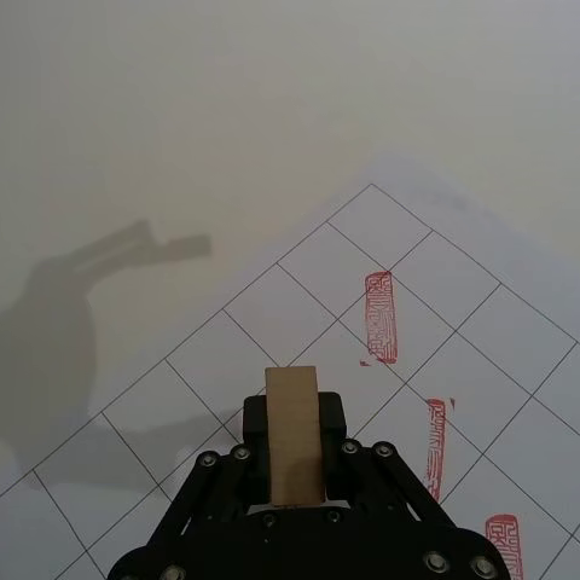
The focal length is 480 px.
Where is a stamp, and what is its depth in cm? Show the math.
Pixel: (380, 290)
Endpoints: (377, 272), (383, 361)
Span in the image = √((383 - 377)² + (361 - 272)²) = 89 px
True span ≈ 3.7 cm
Distance from the camera = focal length · true span / span in the image = 480 · 3.7 / 89 = 20.0 cm
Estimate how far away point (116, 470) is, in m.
0.175
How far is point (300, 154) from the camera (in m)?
0.222
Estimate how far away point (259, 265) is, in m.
0.204
